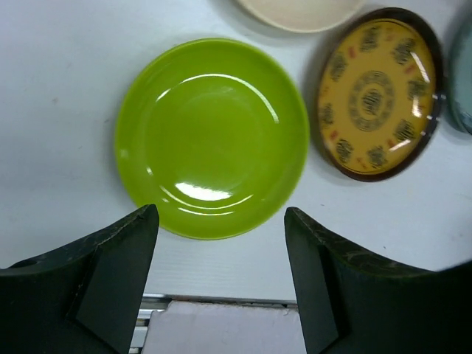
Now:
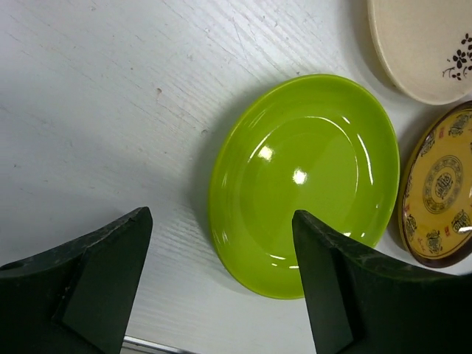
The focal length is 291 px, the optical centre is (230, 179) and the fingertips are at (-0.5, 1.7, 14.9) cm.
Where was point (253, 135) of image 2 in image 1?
[144, 113]
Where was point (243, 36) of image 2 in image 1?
[111, 31]
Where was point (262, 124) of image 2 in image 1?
[149, 102]
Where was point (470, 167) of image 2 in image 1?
[400, 75]
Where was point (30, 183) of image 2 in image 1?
out of view
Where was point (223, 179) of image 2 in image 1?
[122, 152]
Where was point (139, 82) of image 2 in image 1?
[36, 99]
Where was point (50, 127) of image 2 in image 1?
out of view
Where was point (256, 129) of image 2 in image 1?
[144, 107]
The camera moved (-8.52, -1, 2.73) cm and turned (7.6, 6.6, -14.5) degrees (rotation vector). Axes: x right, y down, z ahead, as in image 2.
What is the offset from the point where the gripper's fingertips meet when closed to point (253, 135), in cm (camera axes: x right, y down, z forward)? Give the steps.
Same point in image 1: (144, 113)
Lens distortion: small
With the camera's turn undone = (144, 113) rotated by (-7.6, -6.6, 14.5) degrees = (124, 127)
Disparity in x = 124 - 253 = -129 px
Pixels from centre = 124 - 230 = -106 px
Depth = (focal length · move right - pixels from centre · move ahead) / disparity = (291 · (-8.52) - (-106) · 2.73) / (-129) = (-2479.32 - (-289.38)) / (-129) = -2189.94 / (-129) = 17.0 cm
Right of the camera = (x - centre x) · depth / focal length = (253 - 230) · 17.0 / 291 = 1.3 cm
Down from the camera = (y - centre y) · depth / focal length = (135 - 179) · 17.0 / 291 = -2.6 cm
From the fingertips = (right, down, depth) - fingertips = (1.3, -2.6, 17.0) - (-0.5, 1.7, 14.9) = (1.8, -4.3, 2.1) cm
Is that point where the fingertips would close? no
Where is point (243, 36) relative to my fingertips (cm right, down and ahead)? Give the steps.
Same point in image 1: (111, 31)
Lens distortion: small
With the camera's turn undone = (111, 31) rotated by (-7.6, -6.6, 14.5) degrees = (116, 43)
Disparity in x = 116 - 243 = -127 px
Pixels from centre = 116 - 230 = -114 px
Depth = (focal length · move right - pixels from centre · move ahead) / disparity = (291 · (-8.52) - (-114) · 2.73) / (-127) = (-2479.32 - (-311.22)) / (-127) = -2168.1 / (-127) = 17.1 cm
Right of the camera = (x - centre x) · depth / focal length = (243 - 230) · 17.1 / 291 = 0.8 cm
Down from the camera = (y - centre y) · depth / focal length = (36 - 179) · 17.1 / 291 = -8.4 cm
From the fingertips = (right, down, depth) - fingertips = (0.8, -8.4, 17.1) - (-0.5, 1.7, 14.9) = (1.3, -10.1, 2.2) cm
Is that point where the fingertips would close? no
